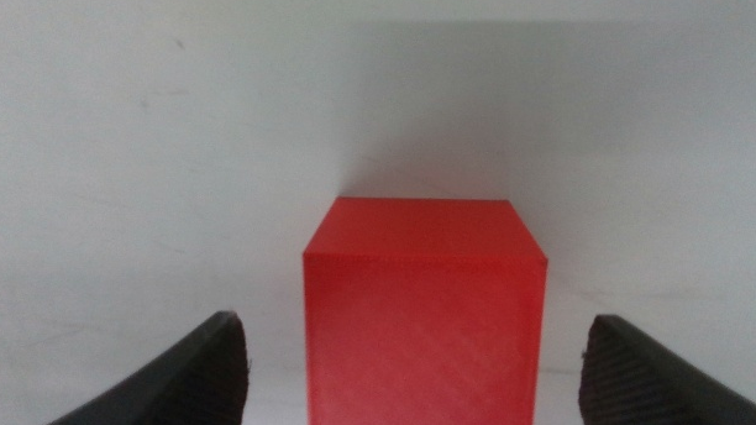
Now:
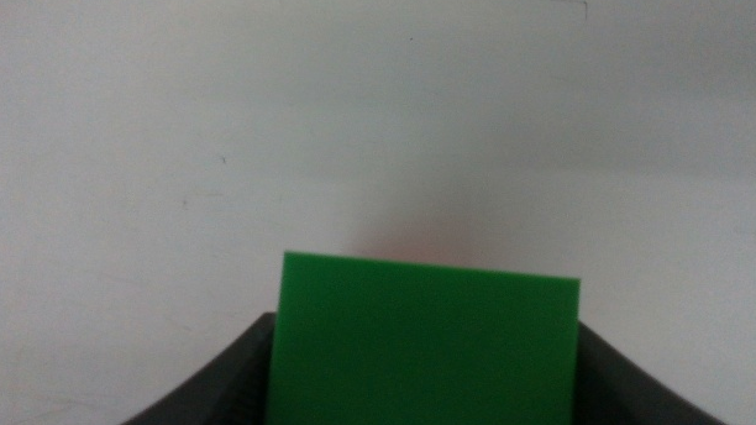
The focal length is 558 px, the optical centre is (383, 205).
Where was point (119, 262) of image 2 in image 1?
[87, 180]
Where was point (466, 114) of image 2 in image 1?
out of view
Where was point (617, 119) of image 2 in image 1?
out of view
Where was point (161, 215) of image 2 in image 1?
[120, 123]
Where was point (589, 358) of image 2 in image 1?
on the gripper
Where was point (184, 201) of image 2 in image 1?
[144, 104]
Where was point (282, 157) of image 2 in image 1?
[255, 36]
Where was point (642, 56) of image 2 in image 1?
out of view
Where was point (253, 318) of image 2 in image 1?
[251, 238]
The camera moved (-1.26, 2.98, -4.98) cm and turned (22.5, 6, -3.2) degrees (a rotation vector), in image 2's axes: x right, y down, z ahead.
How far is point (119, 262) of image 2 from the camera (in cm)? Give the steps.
Same point in image 1: (87, 180)
Lens distortion: small
Corrected for the turn = (87, 180) rotated by (-22.5, -6, 3.2) degrees = (-18, 392)
Parallax in x = -18 - 119 = -137 px
Pixels from centre = -18 - 383 = -401 px
Depth = (focal length × move right - pixels from centre × move ahead) / parallax = (558 × (-1.26) - (-401) × (-4.98)) / (-137) = (-703.08 - 1996.98) / (-137) = -2700.06 / (-137) = 19.7 cm
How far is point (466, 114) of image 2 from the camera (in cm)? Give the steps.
Same point in image 1: out of view, so can't triangulate
Depth ≈ 20.9 cm
